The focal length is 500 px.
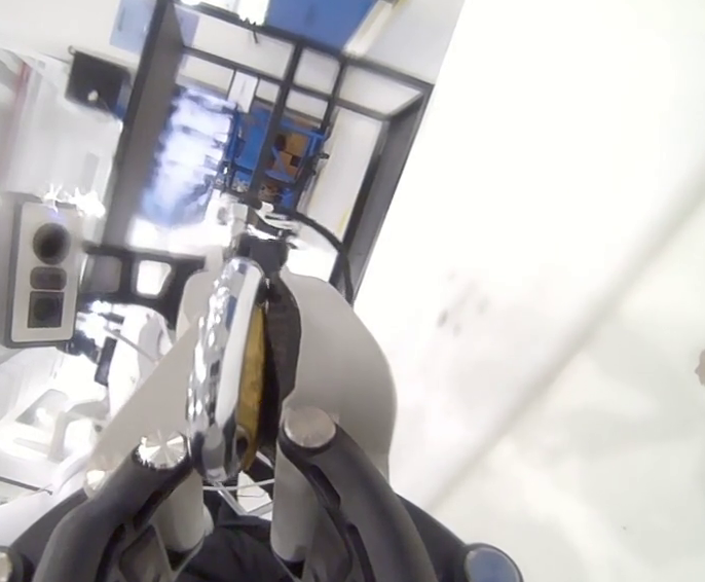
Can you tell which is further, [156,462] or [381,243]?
[381,243]

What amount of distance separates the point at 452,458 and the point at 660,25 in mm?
246

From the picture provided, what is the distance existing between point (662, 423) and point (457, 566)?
15.1 cm

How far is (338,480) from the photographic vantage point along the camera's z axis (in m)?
0.080

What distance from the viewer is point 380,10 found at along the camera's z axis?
11.338ft

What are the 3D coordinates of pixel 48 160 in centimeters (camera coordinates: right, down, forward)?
(-307.2, -135.3, 457.9)

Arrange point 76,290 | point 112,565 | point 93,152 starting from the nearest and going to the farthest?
point 112,565
point 76,290
point 93,152

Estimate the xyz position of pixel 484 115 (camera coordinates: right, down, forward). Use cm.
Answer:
(10.1, -13.8, 42.4)

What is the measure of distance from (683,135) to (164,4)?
4.012ft

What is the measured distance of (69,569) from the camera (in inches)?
2.27

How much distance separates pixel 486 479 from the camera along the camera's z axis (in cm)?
27.1

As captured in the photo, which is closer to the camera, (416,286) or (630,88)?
(630,88)

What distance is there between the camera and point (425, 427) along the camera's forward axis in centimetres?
34.7

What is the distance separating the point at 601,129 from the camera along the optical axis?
0.284 meters

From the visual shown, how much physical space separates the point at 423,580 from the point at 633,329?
18.7cm

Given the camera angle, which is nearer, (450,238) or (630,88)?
(630,88)

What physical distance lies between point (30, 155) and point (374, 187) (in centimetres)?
455.7

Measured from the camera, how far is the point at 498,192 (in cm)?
36.2

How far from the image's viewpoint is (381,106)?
4.774 feet

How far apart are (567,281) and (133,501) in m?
0.245

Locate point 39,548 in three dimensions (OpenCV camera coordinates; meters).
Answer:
(-0.049, 0.041, 0.067)

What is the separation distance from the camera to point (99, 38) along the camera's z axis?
3.214m

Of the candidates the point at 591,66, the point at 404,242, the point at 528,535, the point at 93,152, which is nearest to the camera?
the point at 528,535
